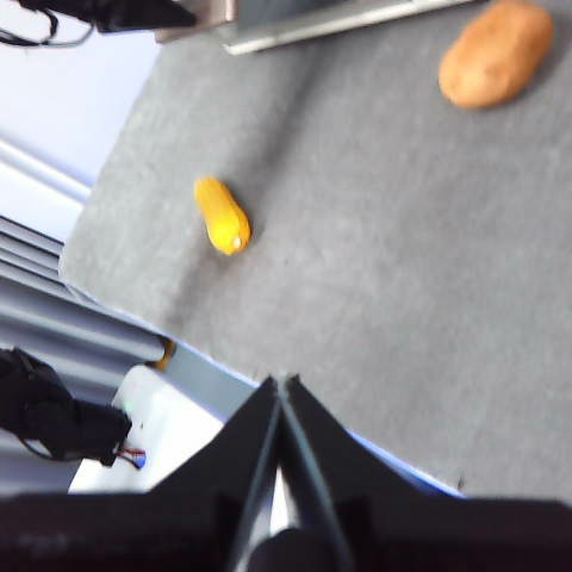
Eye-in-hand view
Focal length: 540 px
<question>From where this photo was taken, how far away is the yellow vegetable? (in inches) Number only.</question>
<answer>22.7</answer>
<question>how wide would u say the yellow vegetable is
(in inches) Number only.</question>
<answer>1.8</answer>
